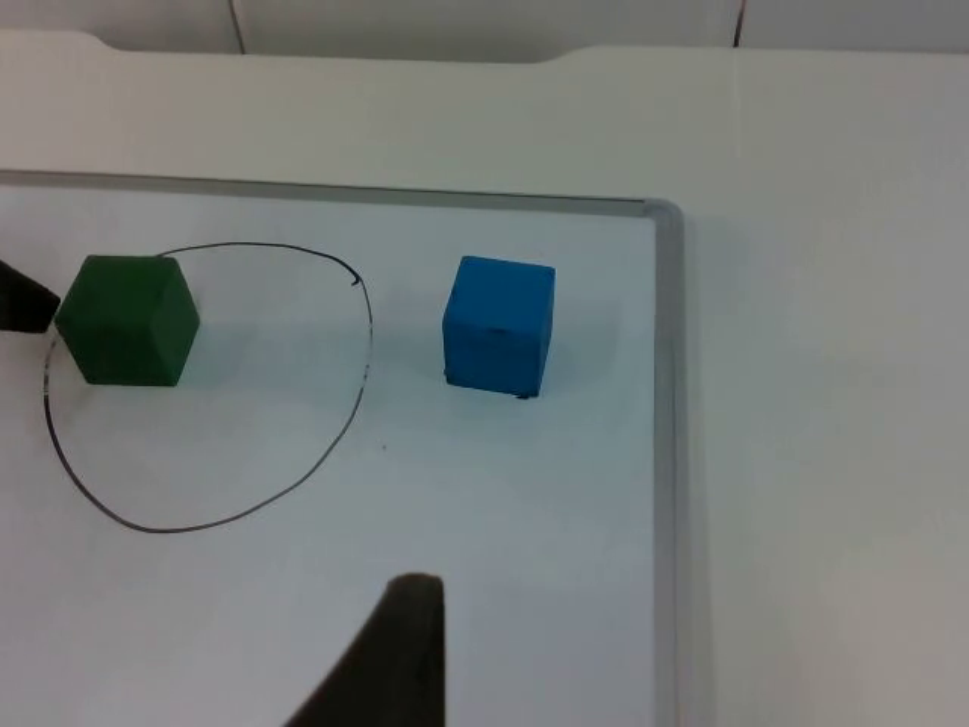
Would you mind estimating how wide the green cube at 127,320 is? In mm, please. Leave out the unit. 76
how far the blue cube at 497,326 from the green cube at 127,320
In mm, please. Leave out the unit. 181
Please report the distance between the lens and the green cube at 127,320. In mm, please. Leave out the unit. 454
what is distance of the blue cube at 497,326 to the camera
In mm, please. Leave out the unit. 445
